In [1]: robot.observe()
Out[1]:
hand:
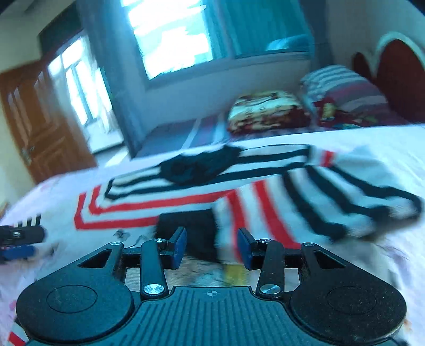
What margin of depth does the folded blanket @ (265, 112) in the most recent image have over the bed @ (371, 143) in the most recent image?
roughly 30.5 inches
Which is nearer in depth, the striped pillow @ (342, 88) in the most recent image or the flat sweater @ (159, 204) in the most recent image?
the flat sweater
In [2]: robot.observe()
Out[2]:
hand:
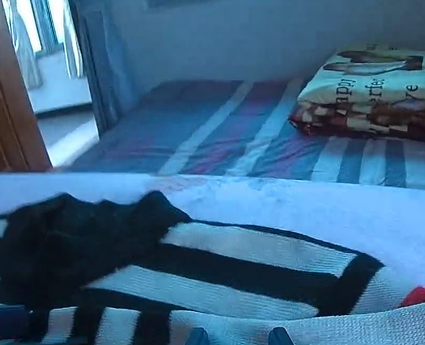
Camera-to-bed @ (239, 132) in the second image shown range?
roughly 44.6 inches
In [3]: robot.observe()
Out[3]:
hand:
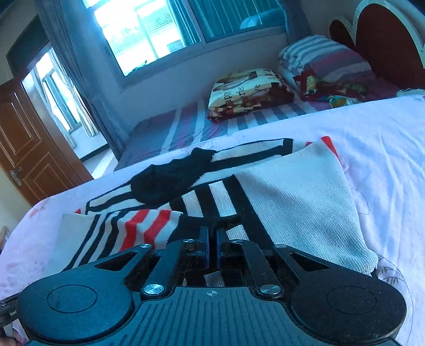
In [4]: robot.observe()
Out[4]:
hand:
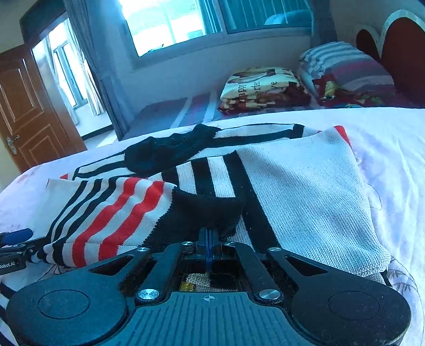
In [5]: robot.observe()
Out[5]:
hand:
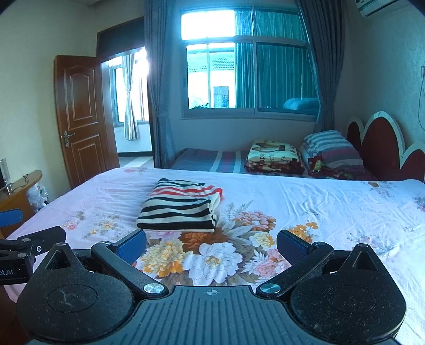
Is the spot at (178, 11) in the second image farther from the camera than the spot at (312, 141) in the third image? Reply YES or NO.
YES
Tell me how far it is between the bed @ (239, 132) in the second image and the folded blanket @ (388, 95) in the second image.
roughly 17.0 inches
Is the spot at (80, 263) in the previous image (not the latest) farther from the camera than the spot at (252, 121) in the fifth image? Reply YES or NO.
NO
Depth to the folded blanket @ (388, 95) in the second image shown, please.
roughly 35.0 inches
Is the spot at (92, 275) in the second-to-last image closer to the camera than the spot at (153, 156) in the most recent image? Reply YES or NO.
YES
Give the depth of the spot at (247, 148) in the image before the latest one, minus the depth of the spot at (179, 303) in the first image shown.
6.8 inches
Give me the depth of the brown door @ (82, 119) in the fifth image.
roughly 74.7 inches
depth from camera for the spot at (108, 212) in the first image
roughly 11.1 inches
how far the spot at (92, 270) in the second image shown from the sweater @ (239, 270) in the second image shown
roughly 3.4 inches
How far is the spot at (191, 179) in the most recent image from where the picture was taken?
roughly 29.0 inches
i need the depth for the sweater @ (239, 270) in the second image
roughly 7.3 inches
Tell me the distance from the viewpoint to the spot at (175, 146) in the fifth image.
roughly 89.6 inches
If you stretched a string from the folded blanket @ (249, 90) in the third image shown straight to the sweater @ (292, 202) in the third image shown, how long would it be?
roughly 37.5 inches
